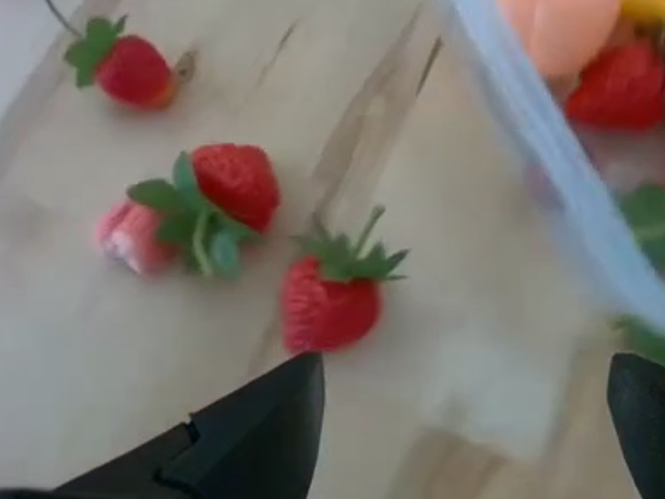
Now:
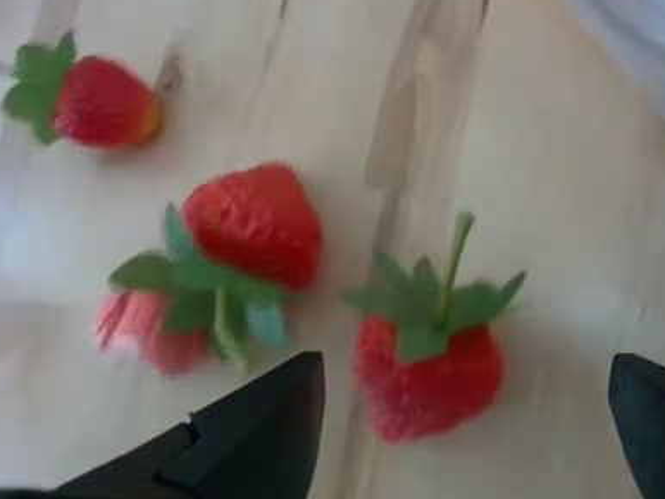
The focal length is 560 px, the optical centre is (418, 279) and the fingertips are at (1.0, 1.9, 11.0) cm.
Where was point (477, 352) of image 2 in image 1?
[365, 298]
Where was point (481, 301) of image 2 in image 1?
[375, 263]
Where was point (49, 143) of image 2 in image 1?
[82, 86]
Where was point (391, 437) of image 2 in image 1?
[297, 343]
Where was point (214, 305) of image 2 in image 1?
[195, 227]
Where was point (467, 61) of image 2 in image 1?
[403, 114]
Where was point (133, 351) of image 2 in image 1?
[126, 246]
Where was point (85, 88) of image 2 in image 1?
[127, 58]
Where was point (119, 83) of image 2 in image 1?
[154, 62]
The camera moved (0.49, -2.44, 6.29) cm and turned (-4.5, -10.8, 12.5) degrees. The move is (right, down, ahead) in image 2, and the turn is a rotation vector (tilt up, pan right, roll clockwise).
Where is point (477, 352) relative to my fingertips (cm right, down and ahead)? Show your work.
Match in image 1: (365, 298)
Lens distortion: small
With the camera's turn undone = (365, 298) rotated by (4.5, 10.8, -12.5) degrees = (471, 254)
Disparity in y = 254 − 352 = -98 px
Pixels from centre = 254 − 279 = -25 px
Depth = (focal length × move down − pixels from centre × move ahead) / disparity = (560 × (-2.44) − (-25) × 6.29) / (-98) = (-1366.4 − (-157.25)) / (-98) = -1209.15 / (-98) = 12.3 cm
Right of the camera = (x − centre x) × depth / focal length = (477 − 418) × 12.3 / 560 = 1.3 cm
Down from the camera = (y − centre y) × depth / focal length = (352 − 279) × 12.3 / 560 = 1.6 cm
Offset = (right, down, depth) − fingertips = (1.3, 1.6, 12.3) − (1.0, 1.9, 11.0) = (0.3, -0.3, 1.3) cm
Between the fingers? maybe
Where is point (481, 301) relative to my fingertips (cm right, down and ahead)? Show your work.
Match in image 1: (375, 263)
Lens distortion: small
With the camera's turn undone = (375, 263) rotated by (4.5, 10.8, -12.5) degrees = (473, 217)
Disparity in y = 217 − 301 = -84 px
Pixels from centre = 217 − 279 = -62 px
Depth = (focal length × move down − pixels from centre × move ahead) / disparity = (560 × (-2.44) − (-62) × 6.29) / (-84) = (-1366.4 − (-389.98)) / (-84) = -976.42 / (-84) = 11.6 cm
Right of the camera = (x − centre x) × depth / focal length = (481 − 418) × 11.6 / 560 = 1.3 cm
Down from the camera = (y − centre y) × depth / focal length = (301 − 279) × 11.6 / 560 = 0.5 cm
Offset = (right, down, depth) − fingertips = (1.3, 0.5, 11.6) − (1.0, 1.9, 11.0) = (0.3, -1.4, 0.6) cm
Between the fingers? maybe
